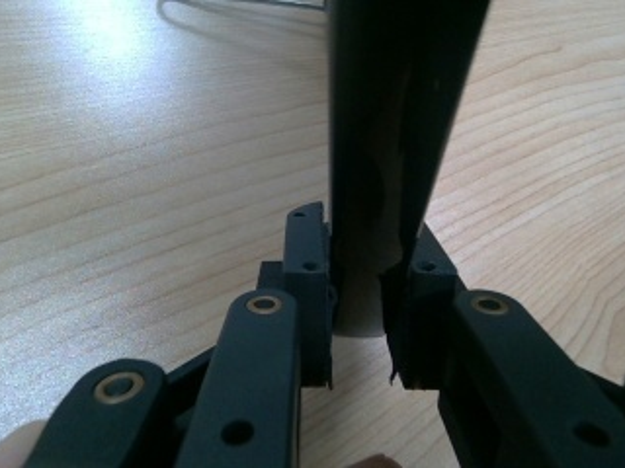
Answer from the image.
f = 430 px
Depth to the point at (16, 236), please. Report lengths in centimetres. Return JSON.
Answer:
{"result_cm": 10.4}
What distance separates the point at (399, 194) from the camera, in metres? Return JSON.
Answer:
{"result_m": 0.061}
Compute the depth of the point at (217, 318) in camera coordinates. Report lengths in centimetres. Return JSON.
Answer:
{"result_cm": 10.7}
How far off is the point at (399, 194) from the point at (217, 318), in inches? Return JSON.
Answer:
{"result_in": 2.5}
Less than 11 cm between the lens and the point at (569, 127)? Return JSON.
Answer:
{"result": false}
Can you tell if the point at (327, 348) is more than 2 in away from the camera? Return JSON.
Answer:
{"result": true}
